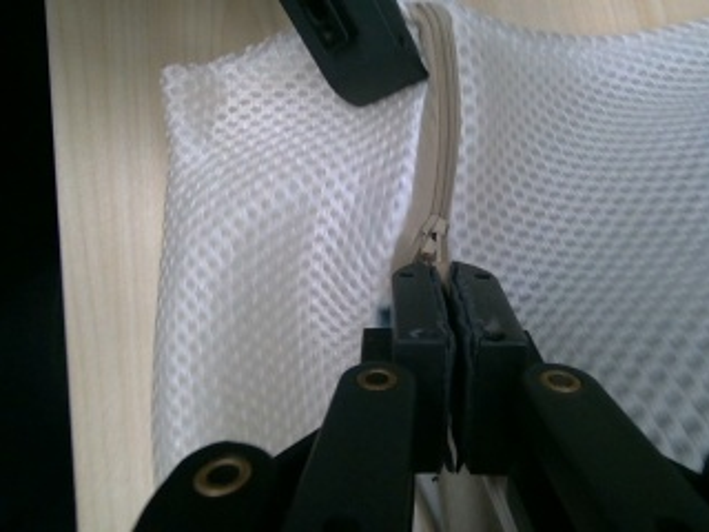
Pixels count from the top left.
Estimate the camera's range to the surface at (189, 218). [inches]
6
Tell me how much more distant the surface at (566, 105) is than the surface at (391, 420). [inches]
4
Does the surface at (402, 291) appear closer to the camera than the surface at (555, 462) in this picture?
Nope.
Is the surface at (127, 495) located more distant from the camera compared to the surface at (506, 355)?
Yep.
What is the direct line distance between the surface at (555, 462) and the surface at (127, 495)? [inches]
6
